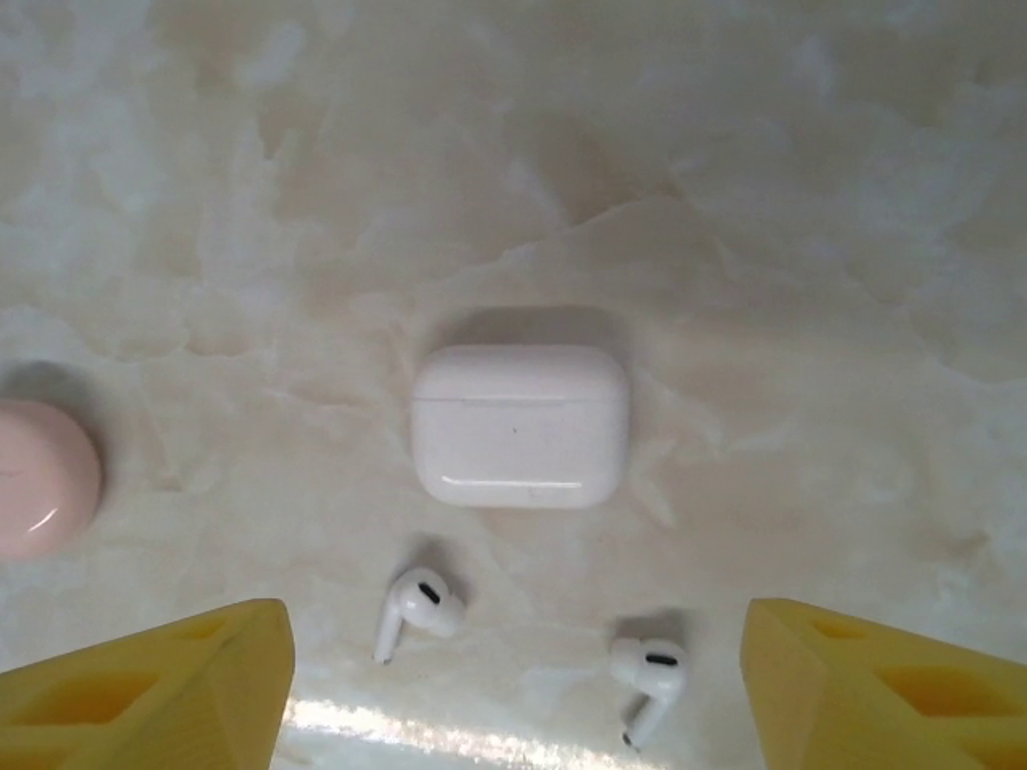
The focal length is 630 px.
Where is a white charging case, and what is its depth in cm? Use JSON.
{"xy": [519, 425], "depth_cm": 16.6}
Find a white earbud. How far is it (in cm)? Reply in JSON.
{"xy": [647, 664], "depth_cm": 17.2}
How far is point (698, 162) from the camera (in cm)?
17.9
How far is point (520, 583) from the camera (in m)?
0.19
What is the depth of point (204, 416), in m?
0.20
